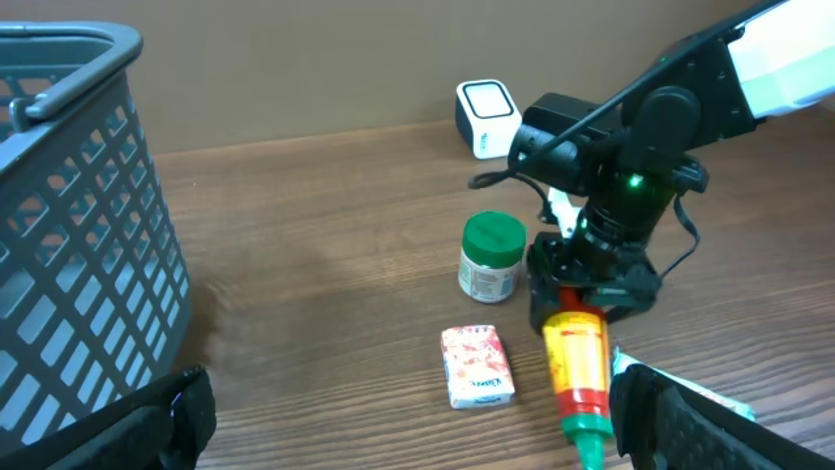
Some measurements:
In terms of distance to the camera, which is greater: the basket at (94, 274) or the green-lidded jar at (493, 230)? the green-lidded jar
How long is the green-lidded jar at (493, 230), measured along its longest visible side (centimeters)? around 9.8 cm
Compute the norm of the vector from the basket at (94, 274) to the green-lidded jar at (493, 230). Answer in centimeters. around 34.1 cm
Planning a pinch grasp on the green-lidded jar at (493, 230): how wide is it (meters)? around 0.061 m
